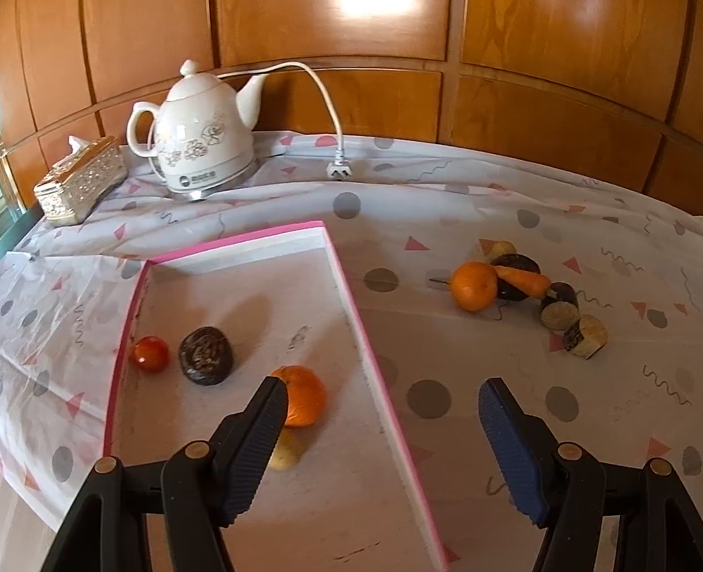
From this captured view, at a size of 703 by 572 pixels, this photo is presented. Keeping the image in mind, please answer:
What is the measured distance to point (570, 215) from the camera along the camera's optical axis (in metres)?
0.361

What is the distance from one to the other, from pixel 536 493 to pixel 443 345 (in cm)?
19.4

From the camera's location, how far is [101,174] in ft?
1.577

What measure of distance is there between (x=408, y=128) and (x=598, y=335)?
15.90 inches

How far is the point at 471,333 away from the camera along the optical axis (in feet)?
0.848

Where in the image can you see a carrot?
(523, 281)

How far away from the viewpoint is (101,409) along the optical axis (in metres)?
0.209

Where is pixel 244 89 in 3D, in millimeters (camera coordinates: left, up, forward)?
(157, 276, 406)

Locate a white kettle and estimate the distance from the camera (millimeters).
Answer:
(203, 144), 397 millimeters

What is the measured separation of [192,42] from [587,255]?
70.1cm

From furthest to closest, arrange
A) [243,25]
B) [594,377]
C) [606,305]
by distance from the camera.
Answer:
[243,25] → [606,305] → [594,377]

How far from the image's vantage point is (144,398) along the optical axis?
21.7cm

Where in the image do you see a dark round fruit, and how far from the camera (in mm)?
(206,354), 219 mm

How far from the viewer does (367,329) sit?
263mm

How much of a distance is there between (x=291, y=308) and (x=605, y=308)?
306 millimetres

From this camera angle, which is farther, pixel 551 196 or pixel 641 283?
pixel 551 196

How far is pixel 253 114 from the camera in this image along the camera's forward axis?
1.410 feet

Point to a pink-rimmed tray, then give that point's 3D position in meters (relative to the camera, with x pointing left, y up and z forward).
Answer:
(355, 321), at (-0.003, -0.025, 0.235)

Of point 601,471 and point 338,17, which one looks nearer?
point 601,471

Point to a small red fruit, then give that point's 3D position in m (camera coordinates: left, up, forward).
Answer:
(149,353), at (0.156, -0.050, 0.223)

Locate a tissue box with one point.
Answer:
[82,178]

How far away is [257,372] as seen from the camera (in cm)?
23.5

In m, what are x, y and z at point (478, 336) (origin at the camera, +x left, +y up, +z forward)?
(-0.101, -0.041, 0.256)
